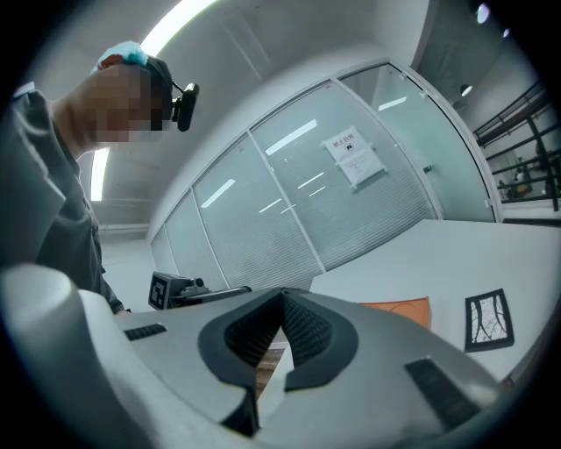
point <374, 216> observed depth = 3.0 feet.
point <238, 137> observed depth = 4.3 feet.
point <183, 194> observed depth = 5.6 feet.
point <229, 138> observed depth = 4.6 feet.
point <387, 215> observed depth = 2.9 feet.
